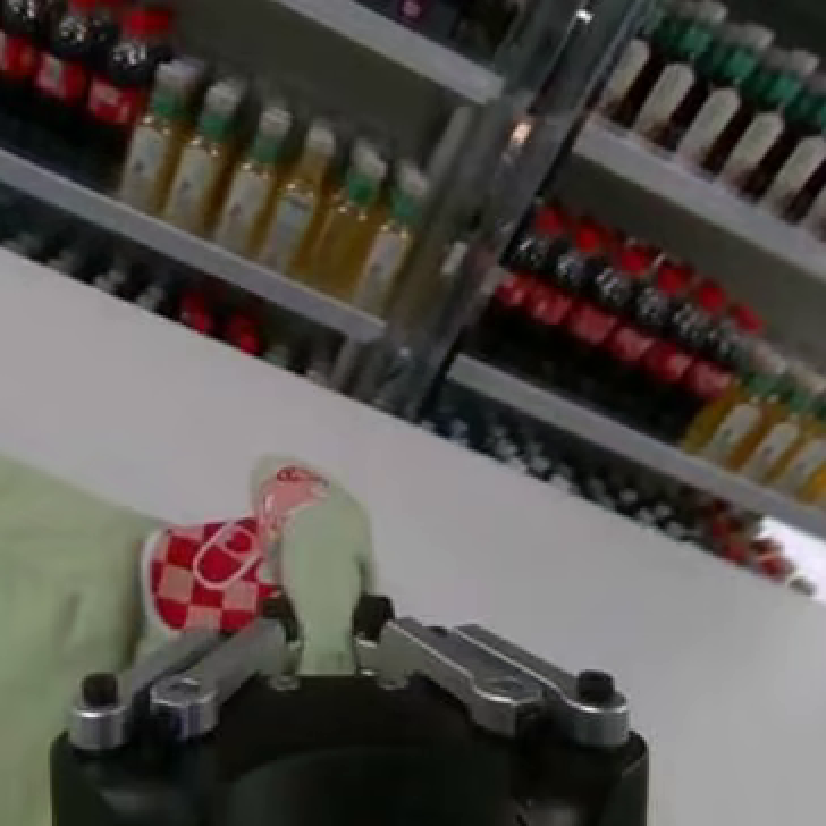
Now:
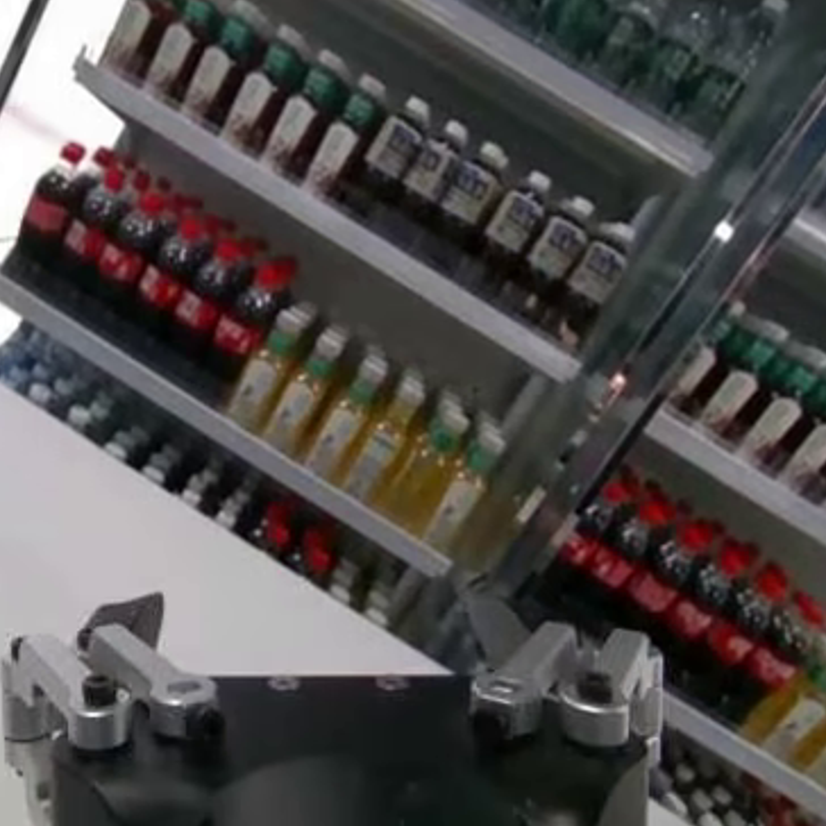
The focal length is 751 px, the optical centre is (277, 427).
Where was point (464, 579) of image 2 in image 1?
[399, 339]
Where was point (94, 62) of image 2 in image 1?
out of view
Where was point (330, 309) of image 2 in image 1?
[220, 65]
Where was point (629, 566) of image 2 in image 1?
[567, 300]
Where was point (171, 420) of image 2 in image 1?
[63, 220]
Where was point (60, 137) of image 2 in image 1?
out of view
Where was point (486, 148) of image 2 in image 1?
out of view
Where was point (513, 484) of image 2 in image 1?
[444, 230]
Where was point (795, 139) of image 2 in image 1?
out of view
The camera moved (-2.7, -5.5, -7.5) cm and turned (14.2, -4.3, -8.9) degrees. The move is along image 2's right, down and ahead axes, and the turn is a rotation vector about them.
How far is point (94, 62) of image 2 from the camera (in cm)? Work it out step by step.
Same point in image 1: out of view, so can't triangulate
Estimated depth ≈ 113.7 cm
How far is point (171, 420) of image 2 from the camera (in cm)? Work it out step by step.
Same point in image 1: (63, 220)
Lens distortion: small
Without the rotation = (63, 220) rotated by (-14.2, 4.3, 8.9) degrees = (148, 388)
Shift in y = 388 − 420 = -32 px
Pixels from centre = 388 − 427 = -39 px
Depth = (focal length × move down − pixels from centre × move ahead) ÷ shift = (751 × (-5.5) − (-39) × (-7.5)) ÷ (-32) = (-4130.5 − 292.5) ÷ (-32) = -4423 ÷ (-32) = 138.2 cm
